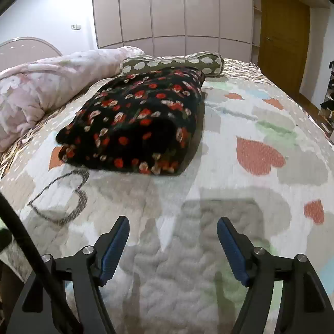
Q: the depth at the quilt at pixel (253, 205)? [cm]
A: 16.7
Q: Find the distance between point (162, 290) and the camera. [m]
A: 0.114
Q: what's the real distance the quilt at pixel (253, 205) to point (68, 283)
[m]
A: 0.236
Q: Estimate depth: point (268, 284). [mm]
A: 42
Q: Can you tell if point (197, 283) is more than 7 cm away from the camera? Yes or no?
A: Yes
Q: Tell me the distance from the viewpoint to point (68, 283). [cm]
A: 11.0
